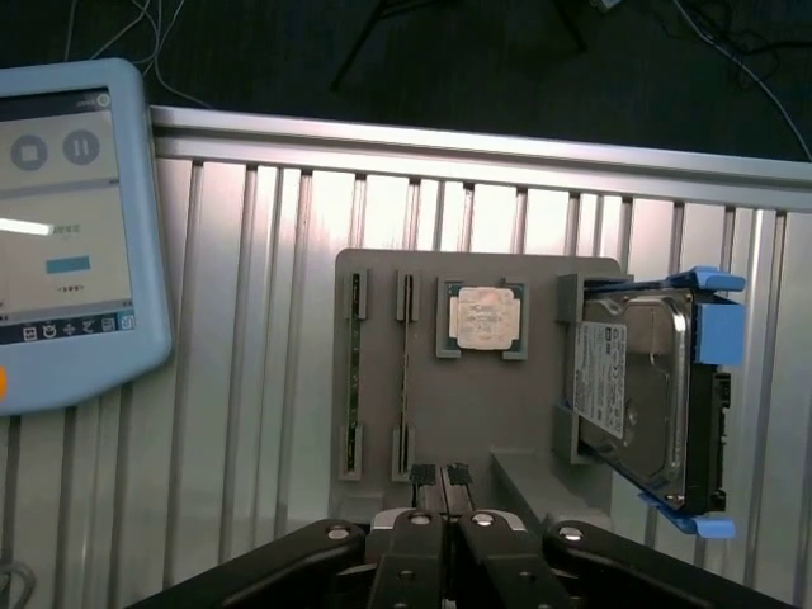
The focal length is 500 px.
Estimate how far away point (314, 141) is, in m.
0.366
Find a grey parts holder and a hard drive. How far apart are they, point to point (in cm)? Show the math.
Grey parts holder: at (477, 409), depth ≈ 36.1 cm
Hard drive: at (652, 387), depth ≈ 23.8 cm
Gap across the image ≈ 7.5 cm
Depth gap = 36.1 - 23.8 = 12.3 cm
Distance = √(gap across the image² + depth gap²) = √(7.5² + 12.3²) = 14.4 cm
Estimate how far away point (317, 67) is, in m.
1.163
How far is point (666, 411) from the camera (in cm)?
22.6
